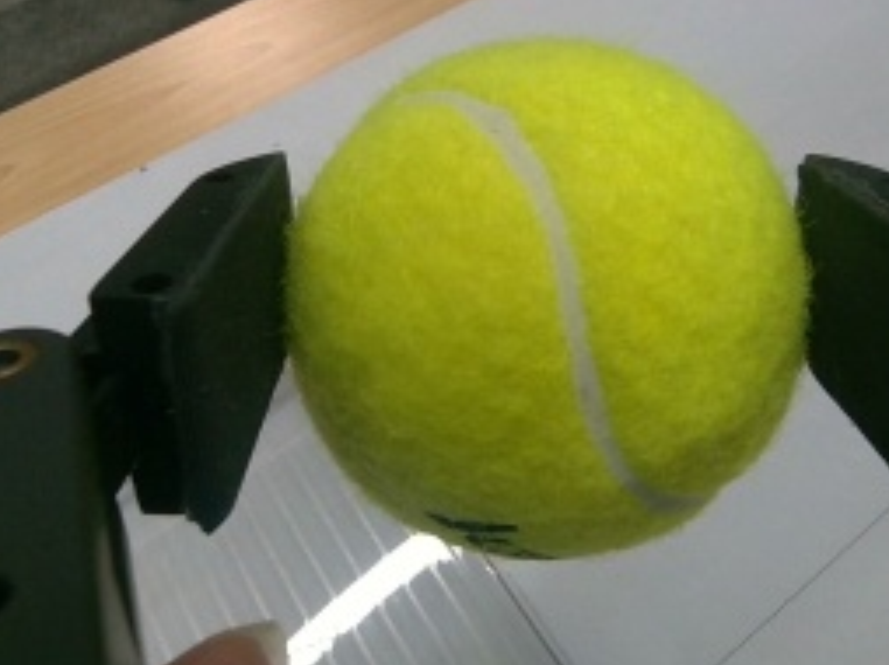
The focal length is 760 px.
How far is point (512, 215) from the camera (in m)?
0.065
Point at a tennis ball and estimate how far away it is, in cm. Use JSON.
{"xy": [547, 271], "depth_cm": 6.4}
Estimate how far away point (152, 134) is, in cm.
38.5
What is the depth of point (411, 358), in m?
0.067
